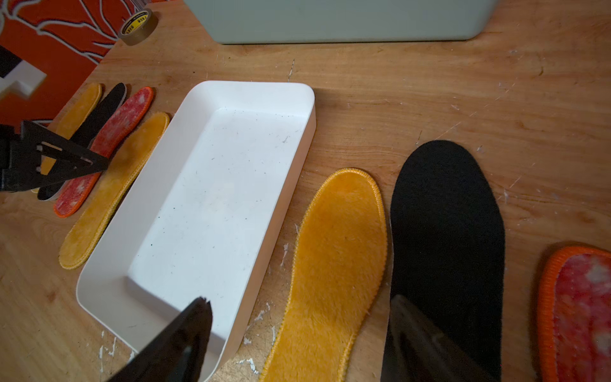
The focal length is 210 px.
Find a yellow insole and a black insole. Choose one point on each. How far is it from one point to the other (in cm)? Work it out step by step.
Yellow insole: at (340, 251), depth ≈ 19.5 cm
Black insole: at (446, 220), depth ≈ 17.8 cm
Offset across the image ≈ 8.9 cm
Depth offset = 19.5 − 17.8 = 1.7 cm
Straight-line distance = √(offset across the image² + depth offset²) = √(8.9² + 1.7²) = 9.1 cm
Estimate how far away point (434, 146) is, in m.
0.204
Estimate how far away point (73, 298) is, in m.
0.263
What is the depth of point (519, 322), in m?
0.146
